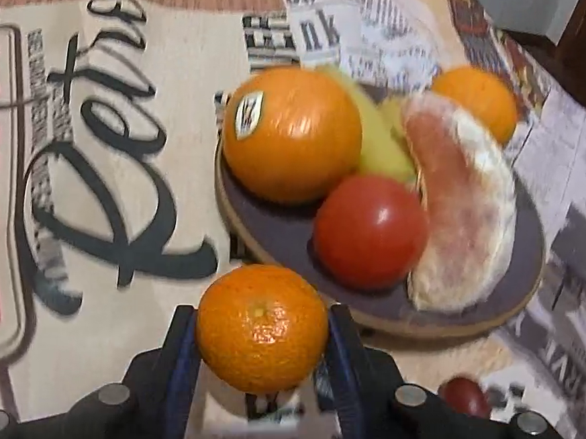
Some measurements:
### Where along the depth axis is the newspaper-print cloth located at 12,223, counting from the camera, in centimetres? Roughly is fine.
19 centimetres.

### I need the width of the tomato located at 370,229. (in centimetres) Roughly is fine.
5 centimetres.

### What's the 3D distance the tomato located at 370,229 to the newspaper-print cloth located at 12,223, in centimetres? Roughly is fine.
17 centimetres.

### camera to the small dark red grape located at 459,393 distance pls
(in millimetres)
147 millimetres.

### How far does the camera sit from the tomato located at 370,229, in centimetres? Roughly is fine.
15 centimetres.

